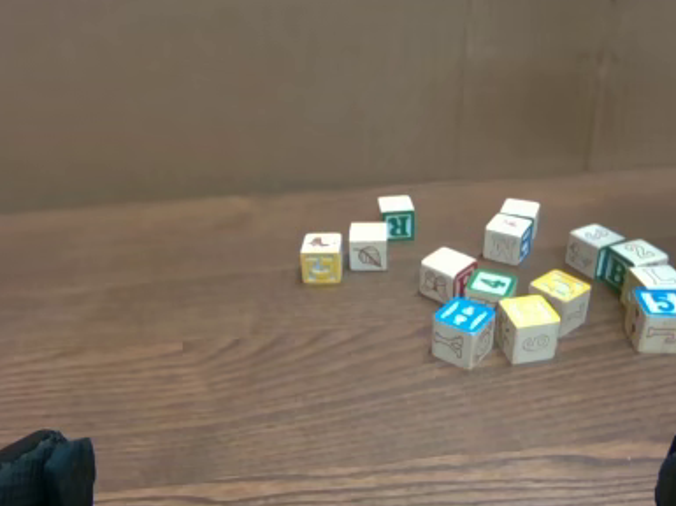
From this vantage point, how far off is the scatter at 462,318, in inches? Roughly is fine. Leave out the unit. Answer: 14
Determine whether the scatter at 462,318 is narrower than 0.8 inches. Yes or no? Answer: No
